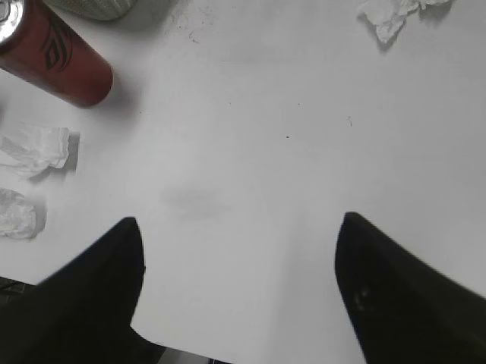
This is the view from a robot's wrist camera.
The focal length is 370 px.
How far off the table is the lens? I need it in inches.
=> The camera is 14.3 inches above the table.
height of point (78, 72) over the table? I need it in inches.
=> Relative to the table, the height of point (78, 72) is 2.5 inches.
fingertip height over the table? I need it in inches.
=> To bring its tips level with the table, the hand must descend 9.4 inches.
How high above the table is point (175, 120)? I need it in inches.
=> Measured up from the table, point (175, 120) is at 0.0 inches.
